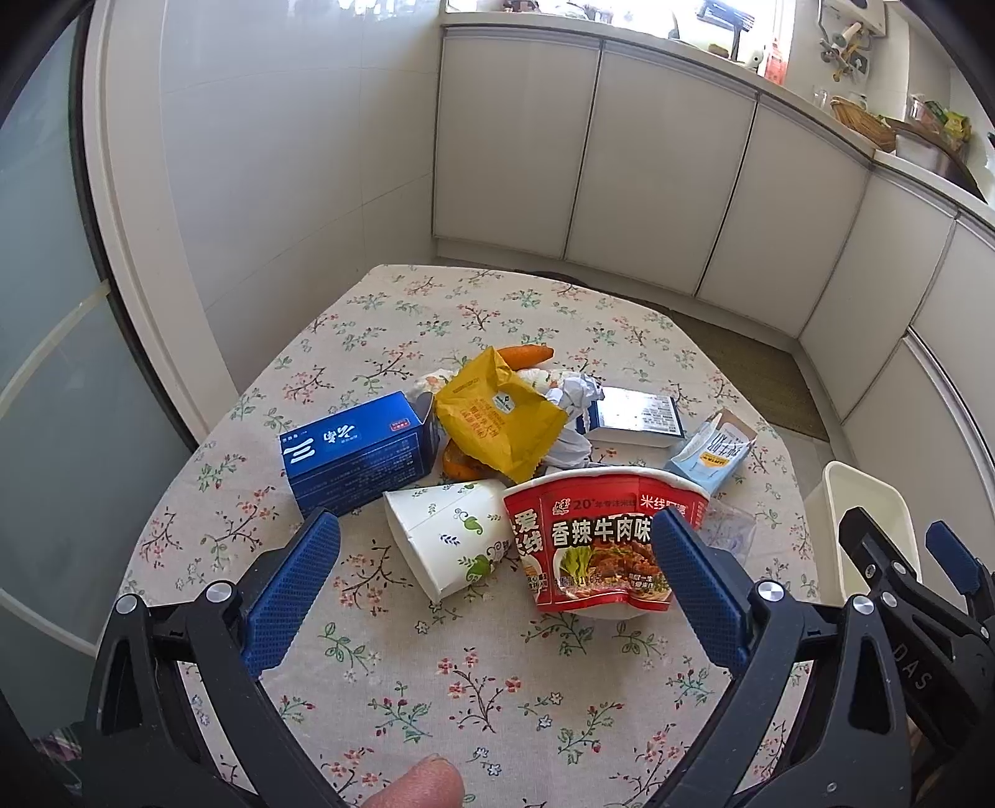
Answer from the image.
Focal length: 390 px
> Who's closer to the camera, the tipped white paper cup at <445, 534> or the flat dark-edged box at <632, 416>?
The tipped white paper cup
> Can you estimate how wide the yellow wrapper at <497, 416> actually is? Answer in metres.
~0.071 metres
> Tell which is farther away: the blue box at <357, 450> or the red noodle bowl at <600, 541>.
The blue box
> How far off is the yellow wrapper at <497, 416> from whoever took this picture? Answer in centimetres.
~29.5 centimetres
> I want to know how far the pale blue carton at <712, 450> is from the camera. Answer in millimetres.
~323 millimetres
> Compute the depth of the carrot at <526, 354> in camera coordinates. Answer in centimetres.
~37.2 centimetres
